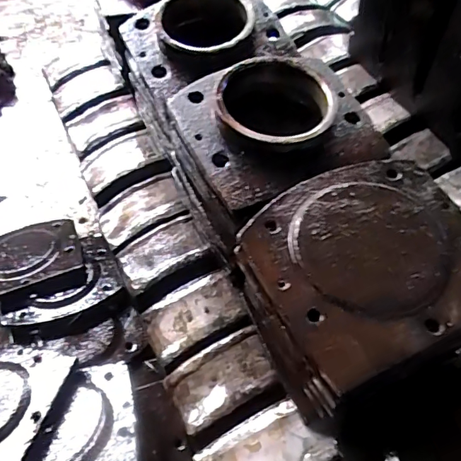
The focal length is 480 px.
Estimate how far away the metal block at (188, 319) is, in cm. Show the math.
Opposite edges: (150, 343), (237, 288)
Real span ≈ 10.0 cm
Span in pixels = √((237 - 150)² + (343 - 288)²) = 103 px
Distance from the camera = focal length · real span / span in pixels = 480 · 10.0 / 103 = 46.6 cm
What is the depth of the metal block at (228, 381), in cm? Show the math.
Opposite edges: (176, 406), (264, 350)
Real span ≈ 9.3 cm
Span in pixels = √((264 - 176)² + (406 - 350)²) = 104 px
Distance from the camera = focal length · real span / span in pixels = 480 · 9.3 / 104 = 42.9 cm
